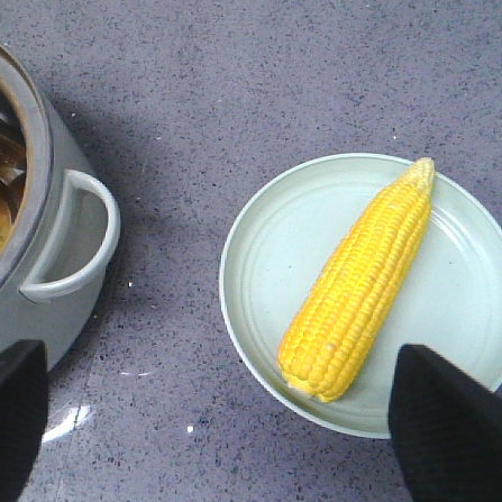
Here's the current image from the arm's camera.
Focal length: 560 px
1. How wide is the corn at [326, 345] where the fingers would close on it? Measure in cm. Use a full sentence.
A grasp on the corn at [326, 345] requires a jaw opening of about 4.7 cm.
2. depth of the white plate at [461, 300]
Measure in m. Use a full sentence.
The estimated depth of the white plate at [461, 300] from the camera is 0.384 m.
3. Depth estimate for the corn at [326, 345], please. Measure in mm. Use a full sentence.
From the viewpoint of this photo, the corn at [326, 345] is 334 mm away.
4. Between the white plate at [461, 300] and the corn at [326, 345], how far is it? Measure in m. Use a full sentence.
The direct distance between the corn at [326, 345] and the white plate at [461, 300] works out to 0.115 m.
